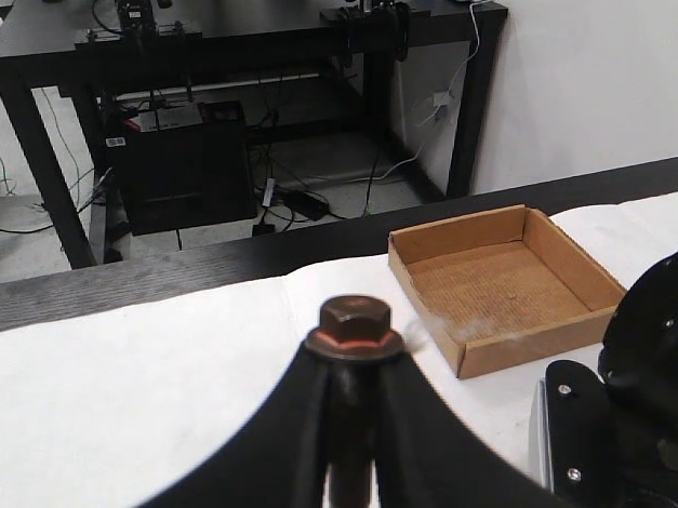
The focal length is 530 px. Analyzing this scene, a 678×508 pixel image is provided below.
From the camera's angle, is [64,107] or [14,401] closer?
[14,401]

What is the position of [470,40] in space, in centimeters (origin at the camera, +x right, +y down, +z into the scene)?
(34.2, -55.5, 136.8)

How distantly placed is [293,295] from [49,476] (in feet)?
0.76

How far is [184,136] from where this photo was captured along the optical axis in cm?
168.9

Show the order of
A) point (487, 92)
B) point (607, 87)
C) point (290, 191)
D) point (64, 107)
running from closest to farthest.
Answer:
point (607, 87), point (487, 92), point (290, 191), point (64, 107)

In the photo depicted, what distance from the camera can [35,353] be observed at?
18.04 inches

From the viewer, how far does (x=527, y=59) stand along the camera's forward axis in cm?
128.0

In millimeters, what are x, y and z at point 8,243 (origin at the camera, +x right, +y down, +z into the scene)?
(-1070, -35, 1749)

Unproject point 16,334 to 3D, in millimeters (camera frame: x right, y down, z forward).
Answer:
(-281, 70, 476)

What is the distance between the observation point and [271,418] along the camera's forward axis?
0.08 meters

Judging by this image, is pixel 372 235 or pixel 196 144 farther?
pixel 196 144

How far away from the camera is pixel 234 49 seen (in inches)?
46.87

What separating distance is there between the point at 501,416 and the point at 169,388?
25.5cm

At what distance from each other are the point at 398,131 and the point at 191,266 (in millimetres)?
1716

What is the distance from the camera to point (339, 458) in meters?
0.11

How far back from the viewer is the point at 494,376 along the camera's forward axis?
431 mm

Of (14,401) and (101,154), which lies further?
(101,154)

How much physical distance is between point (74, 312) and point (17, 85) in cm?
86.5

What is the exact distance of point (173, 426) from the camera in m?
0.40

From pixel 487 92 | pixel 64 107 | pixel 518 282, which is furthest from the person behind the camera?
pixel 64 107

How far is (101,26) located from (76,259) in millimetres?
600

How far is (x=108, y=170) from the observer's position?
1947mm

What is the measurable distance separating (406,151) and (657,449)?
193.4cm
